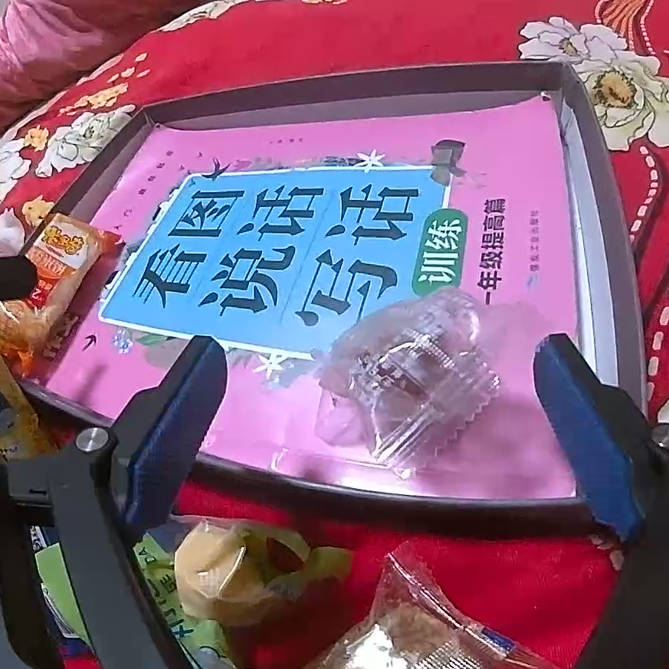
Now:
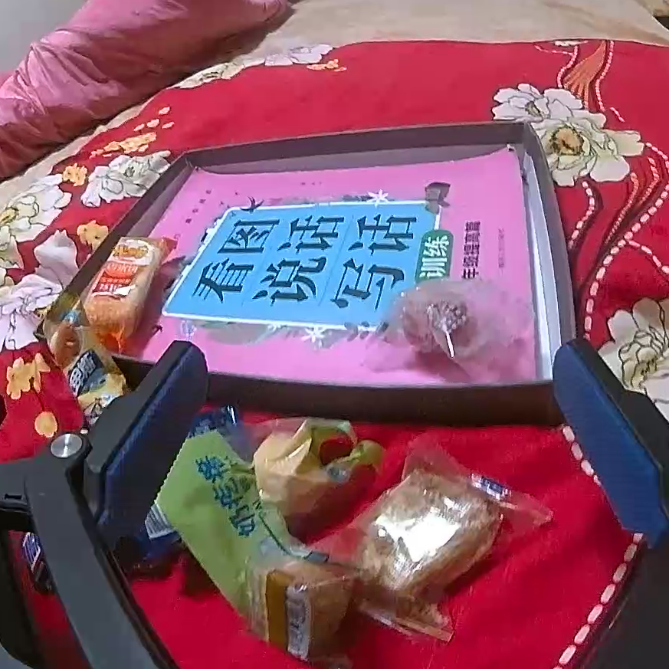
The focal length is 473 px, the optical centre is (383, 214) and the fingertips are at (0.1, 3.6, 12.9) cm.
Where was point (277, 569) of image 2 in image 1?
out of view
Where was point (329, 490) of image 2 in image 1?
[277, 606]
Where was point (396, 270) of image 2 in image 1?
[387, 269]
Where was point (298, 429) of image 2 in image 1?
[228, 532]
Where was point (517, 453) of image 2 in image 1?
[535, 584]
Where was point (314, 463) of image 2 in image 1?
[250, 578]
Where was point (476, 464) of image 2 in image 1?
[476, 603]
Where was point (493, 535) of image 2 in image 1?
out of view
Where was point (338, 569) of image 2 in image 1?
out of view
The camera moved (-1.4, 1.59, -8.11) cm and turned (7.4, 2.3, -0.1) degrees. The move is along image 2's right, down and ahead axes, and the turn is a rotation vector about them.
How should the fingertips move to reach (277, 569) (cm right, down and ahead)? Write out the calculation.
In image 1: out of view, so can't triangulate
Depth by eye ≈ 11.9 cm
Right of the camera ≈ -3.5 cm
Down from the camera ≈ 11.6 cm
From the fingertips = (right, down, depth) − fingertips = (-3.5, 11.6, 11.9) − (0.1, 3.6, 12.9) = (-3.6, 8.0, -1.0) cm
Would the fingertips close on that exact spot? no
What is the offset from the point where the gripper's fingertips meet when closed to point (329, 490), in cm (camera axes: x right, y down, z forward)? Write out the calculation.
In image 1: (277, 606)
Lens distortion: too large to triangulate
Depth by eye ≈ 16.0 cm
Right of the camera ≈ -2.1 cm
Down from the camera ≈ 10.7 cm
From the fingertips = (right, down, depth) − fingertips = (-2.1, 10.7, 16.0) − (0.1, 3.6, 12.9) = (-2.2, 7.1, 3.1) cm
Would the fingertips close on that exact spot? no
